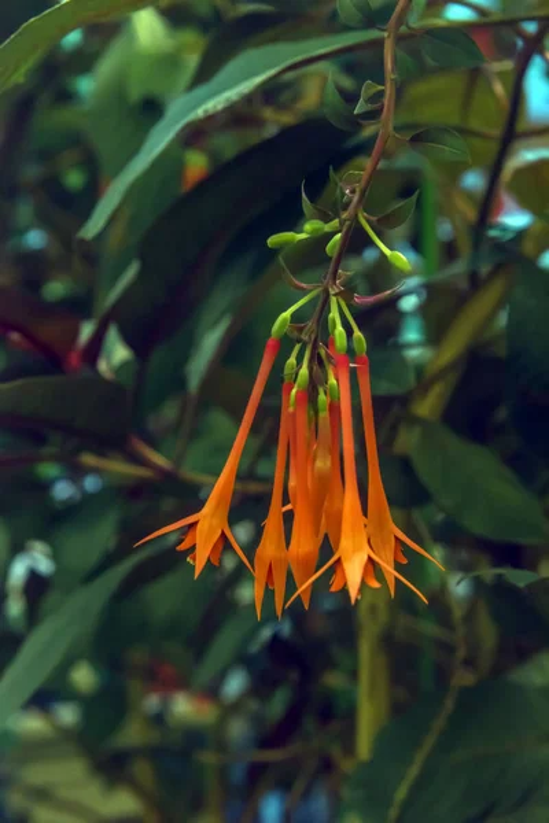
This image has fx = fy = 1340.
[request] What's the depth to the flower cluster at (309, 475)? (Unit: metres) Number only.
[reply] 0.293
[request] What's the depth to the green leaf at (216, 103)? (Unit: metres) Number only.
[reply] 0.314
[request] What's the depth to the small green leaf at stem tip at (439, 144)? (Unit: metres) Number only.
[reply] 0.283
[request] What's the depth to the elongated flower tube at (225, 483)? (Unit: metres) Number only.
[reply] 0.286
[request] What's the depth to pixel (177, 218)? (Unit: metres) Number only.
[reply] 0.379
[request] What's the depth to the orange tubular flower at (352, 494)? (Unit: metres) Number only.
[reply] 0.275
